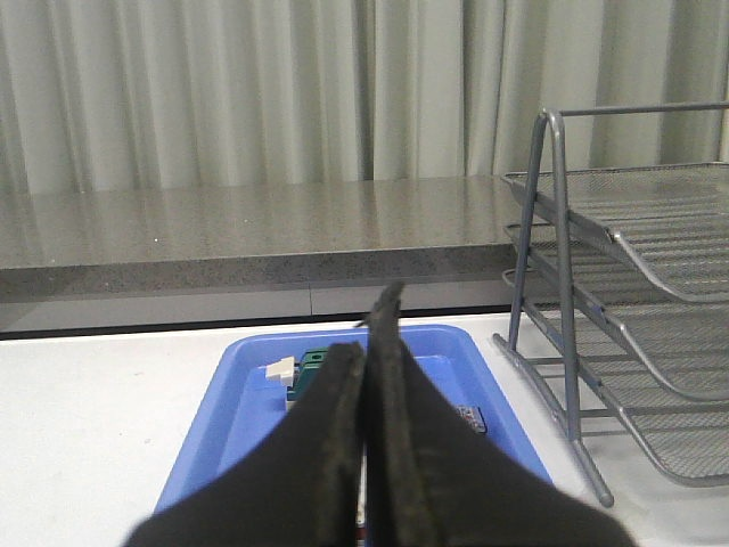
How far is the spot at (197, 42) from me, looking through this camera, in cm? Approx. 119.9 cm.
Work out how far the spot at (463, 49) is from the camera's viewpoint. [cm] Approx. 121.6 cm.
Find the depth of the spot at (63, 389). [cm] Approx. 59.0 cm.
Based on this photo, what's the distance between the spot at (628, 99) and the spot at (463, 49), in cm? Approx. 39.7 cm.
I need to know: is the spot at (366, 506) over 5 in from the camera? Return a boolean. False
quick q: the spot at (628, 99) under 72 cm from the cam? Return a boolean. False
